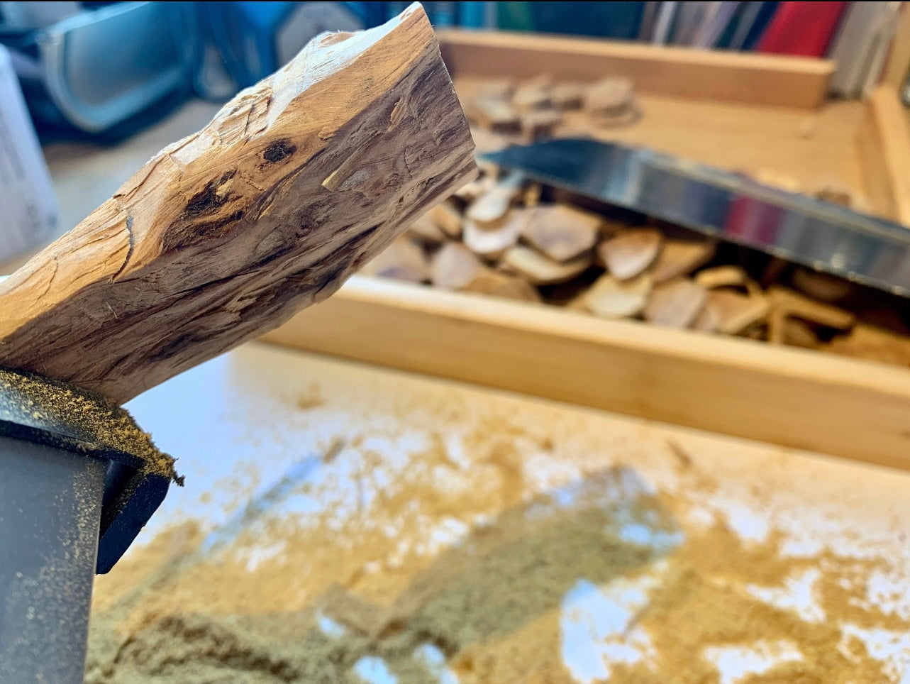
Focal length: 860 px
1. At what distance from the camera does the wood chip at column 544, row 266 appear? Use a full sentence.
The wood chip at column 544, row 266 has a depth from the camera of 364 millimeters.
